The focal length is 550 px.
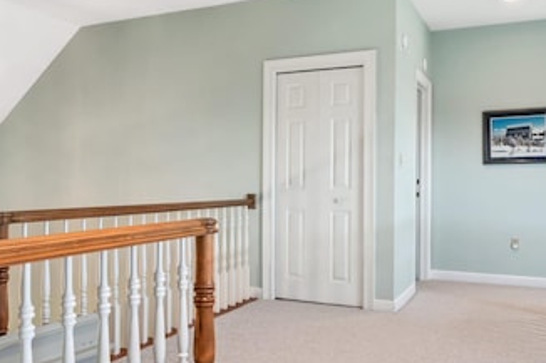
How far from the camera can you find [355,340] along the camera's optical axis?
11.4 ft

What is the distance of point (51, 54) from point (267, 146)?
254 centimetres

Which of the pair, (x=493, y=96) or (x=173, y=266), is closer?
(x=173, y=266)

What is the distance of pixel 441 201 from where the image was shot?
5.71 metres

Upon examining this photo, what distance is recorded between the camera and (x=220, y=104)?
484 cm

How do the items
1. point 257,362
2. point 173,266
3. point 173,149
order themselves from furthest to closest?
1. point 173,149
2. point 173,266
3. point 257,362

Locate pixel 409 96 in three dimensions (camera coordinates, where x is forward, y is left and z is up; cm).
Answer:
(467, -112, 70)

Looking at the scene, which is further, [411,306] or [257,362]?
[411,306]

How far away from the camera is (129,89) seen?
521cm

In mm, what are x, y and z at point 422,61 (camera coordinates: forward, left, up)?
(5294, -1389, 1124)

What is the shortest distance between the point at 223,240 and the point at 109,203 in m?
1.63

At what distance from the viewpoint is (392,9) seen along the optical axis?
166 inches

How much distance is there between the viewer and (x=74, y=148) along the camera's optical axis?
5454mm

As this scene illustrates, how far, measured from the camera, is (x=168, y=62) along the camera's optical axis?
5.04m

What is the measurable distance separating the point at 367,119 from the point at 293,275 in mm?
1389

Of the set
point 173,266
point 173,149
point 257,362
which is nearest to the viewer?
point 257,362

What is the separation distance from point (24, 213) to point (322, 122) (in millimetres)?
2443

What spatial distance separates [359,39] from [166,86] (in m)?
1.80

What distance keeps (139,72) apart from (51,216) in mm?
2520

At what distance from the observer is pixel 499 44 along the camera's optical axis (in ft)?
17.9

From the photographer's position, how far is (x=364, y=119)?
4331mm

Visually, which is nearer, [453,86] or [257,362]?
[257,362]

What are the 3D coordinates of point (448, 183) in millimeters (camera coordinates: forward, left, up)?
(5685, -1744, -20)
